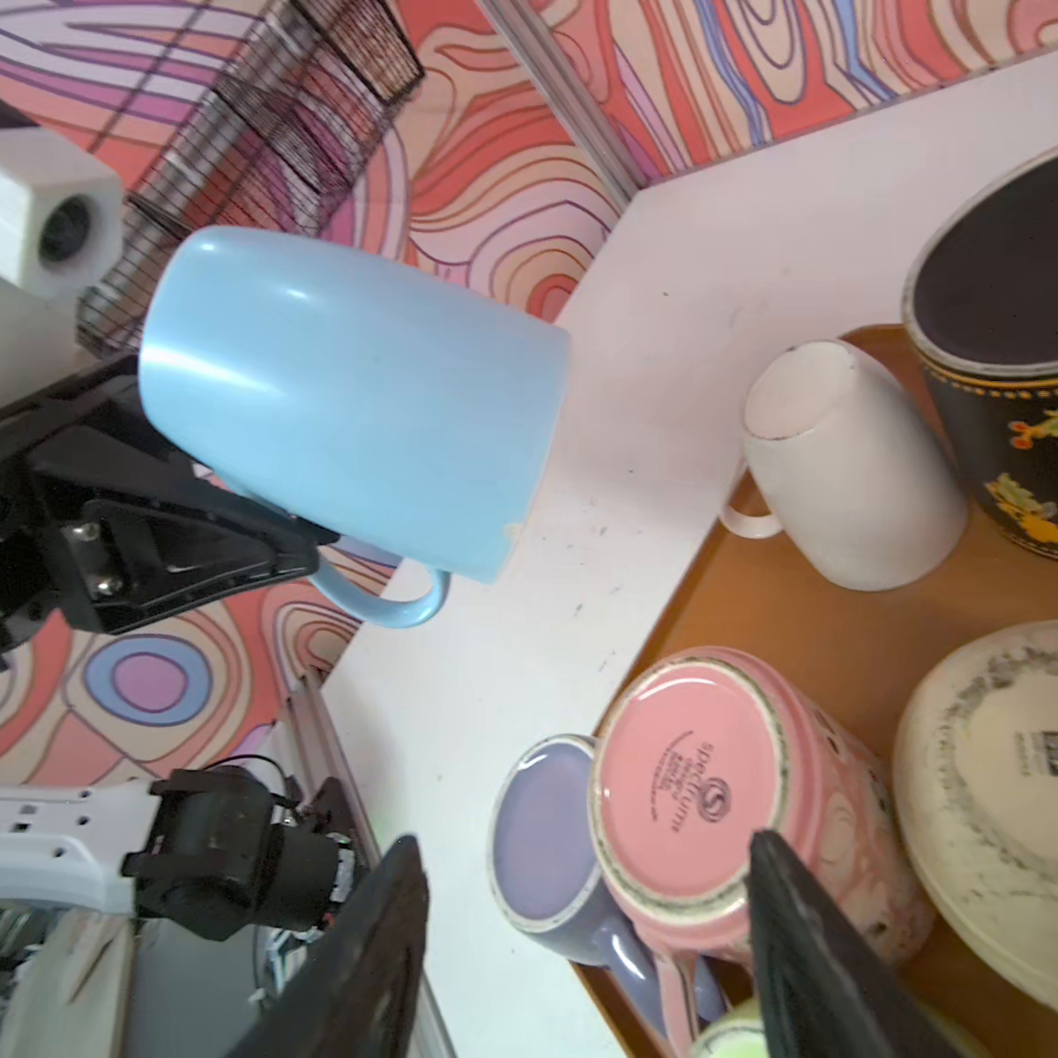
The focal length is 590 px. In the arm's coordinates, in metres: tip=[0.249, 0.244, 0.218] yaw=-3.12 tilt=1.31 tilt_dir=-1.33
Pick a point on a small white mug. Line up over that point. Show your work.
Small white mug: at (853, 468)
Going straight down, the gripper lands at: (937, 1009)
Error right in the picture ≈ 0.054 m, after correcting for the viewing angle (in raw pixels, the point is left of the landing spot)
Error up in the picture ≈ 0.160 m
Picture right, in the arm's axes = (cos(yaw), sin(yaw)) = (cos(-3.12), sin(-3.12)) = (-1.000, -0.022)
Picture up, in the arm's axes = (-sin(yaw), cos(yaw)) = (0.022, -1.000)
Move = error right × picture right + error up × picture up = 0.054 × (-1.000, -0.022) + 0.160 × (0.022, -1.000) = (-0.050, -0.161) m
New position = tip + move = (0.249, 0.244) + (-0.050, -0.161) = (0.199, 0.083) m
Distance to move = √((-0.050)² + (-0.161)²) = 0.169 m
Lined up already (within 0.02 m)? 0.169 ≥ 0.02, so no
